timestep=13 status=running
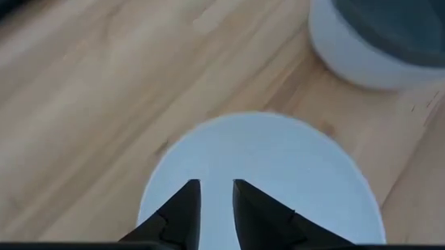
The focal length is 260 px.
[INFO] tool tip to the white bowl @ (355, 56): 210 mm.
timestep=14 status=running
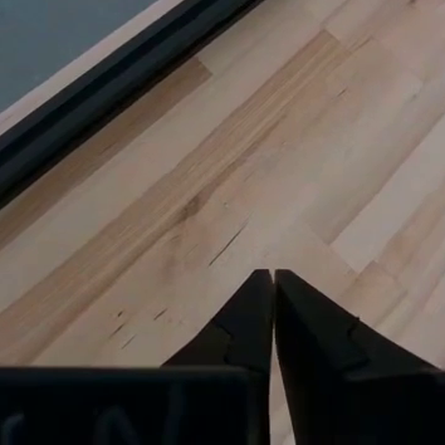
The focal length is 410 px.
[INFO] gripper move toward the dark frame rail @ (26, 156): Left by 116 mm; up by 18 mm; forward by 99 mm.
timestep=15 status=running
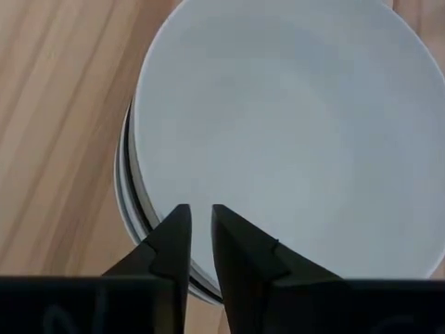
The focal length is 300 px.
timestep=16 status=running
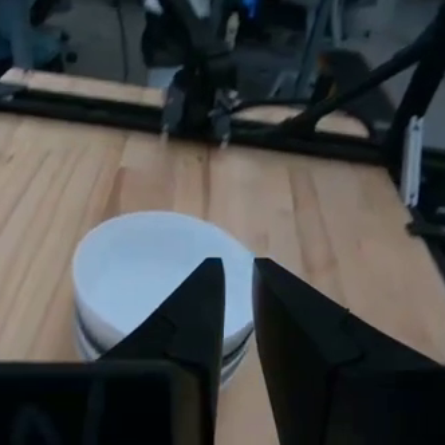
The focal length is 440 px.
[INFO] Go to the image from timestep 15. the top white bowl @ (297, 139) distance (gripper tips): 88 mm.
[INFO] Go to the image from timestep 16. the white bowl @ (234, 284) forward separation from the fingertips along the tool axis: 223 mm.
